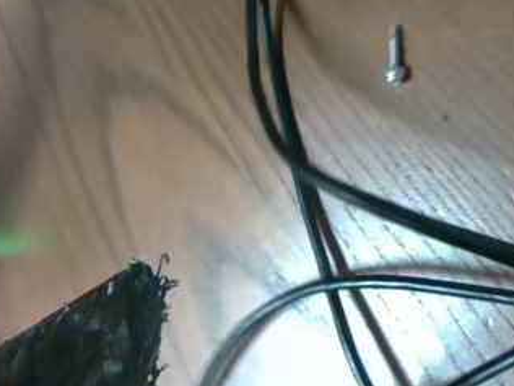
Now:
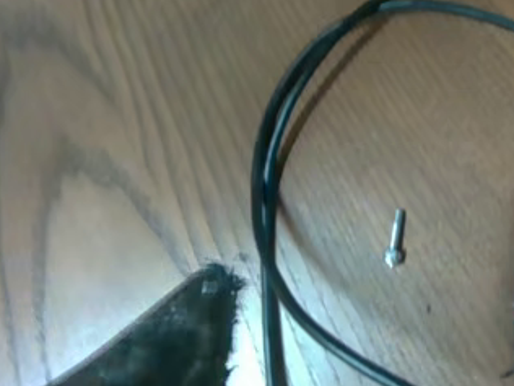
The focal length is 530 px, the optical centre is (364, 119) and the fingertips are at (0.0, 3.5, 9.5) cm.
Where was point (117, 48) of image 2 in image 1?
out of view
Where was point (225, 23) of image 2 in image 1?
out of view
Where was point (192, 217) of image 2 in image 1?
[214, 99]
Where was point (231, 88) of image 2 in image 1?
out of view
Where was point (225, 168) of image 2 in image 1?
[228, 43]
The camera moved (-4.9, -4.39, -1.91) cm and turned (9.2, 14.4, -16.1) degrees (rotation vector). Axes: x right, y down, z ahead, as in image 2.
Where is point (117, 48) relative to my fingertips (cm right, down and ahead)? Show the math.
Same point in image 1: out of view, so can't triangulate
Depth: about 27.3 cm
Right of the camera = (x - centre x) * depth / focal length = (117 - 364) * 27.3 / 530 = -12.7 cm
Down from the camera = (y - centre y) * depth / focal length = (48 - 119) * 27.3 / 530 = -3.7 cm
Offset = (right, down, depth) - fingertips = (-12.7, -3.7, 27.3) - (0.0, 3.5, 9.5) = (-12.7, -7.2, 17.8) cm
Between the fingers? no
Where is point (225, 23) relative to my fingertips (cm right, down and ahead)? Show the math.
Same point in image 1: out of view, so can't triangulate
Depth: about 26.7 cm
Right of the camera = (x - centre x) * depth / focal length = (225 - 364) * 26.7 / 530 = -7.0 cm
Down from the camera = (y - centre y) * depth / focal length = (23 - 119) * 26.7 / 530 = -4.8 cm
Offset = (right, down, depth) - fingertips = (-7.0, -4.8, 26.7) - (0.0, 3.5, 9.5) = (-7.0, -8.3, 17.2) cm
Between the fingers? no
